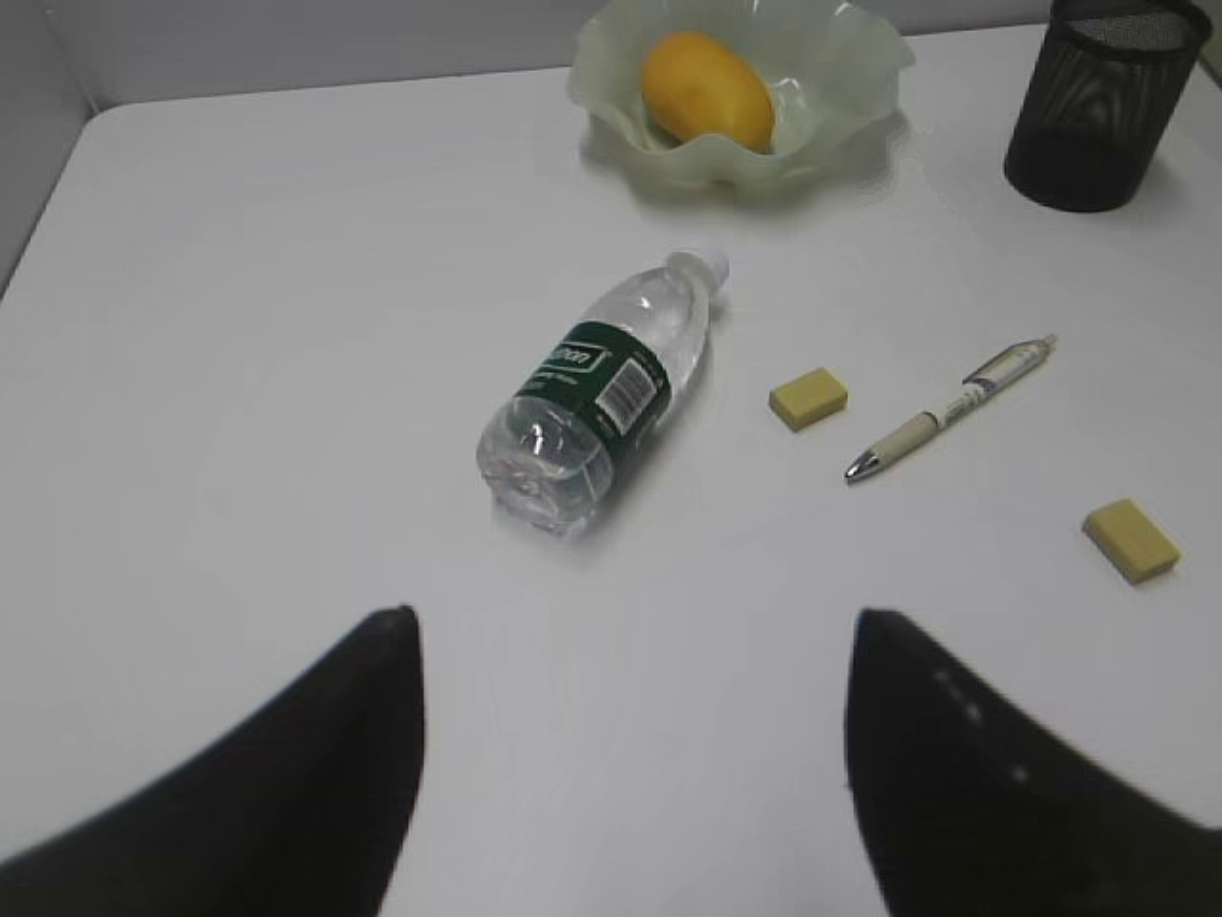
[request] I'm curious how wide the bottle is. In cm, please. A rough figure will do. Leave out the unit.
[reply] 6
[request] Is the mango nearer to the camera than the bottle, or the other way round?
[reply] bottle
[request] What's the depth of the yellow eraser at pixel x=1127, y=535 in this frame (cm)? A rough figure will do. Leave out the unit.
[reply] 40
